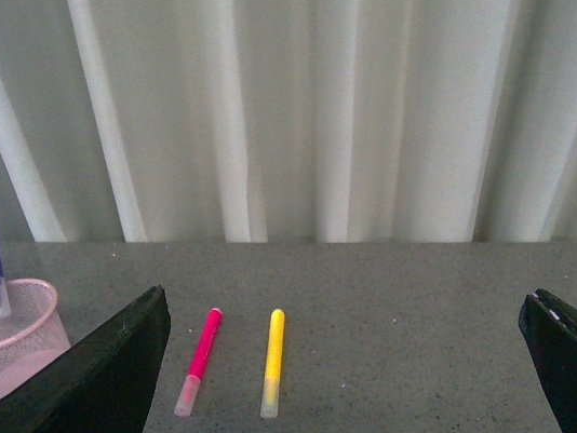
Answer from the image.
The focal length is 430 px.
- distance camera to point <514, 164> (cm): 61
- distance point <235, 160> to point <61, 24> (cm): 27
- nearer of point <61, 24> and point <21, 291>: point <21, 291>
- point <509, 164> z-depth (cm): 61
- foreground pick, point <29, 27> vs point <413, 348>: point <413, 348>
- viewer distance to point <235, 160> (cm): 59
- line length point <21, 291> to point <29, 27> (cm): 34
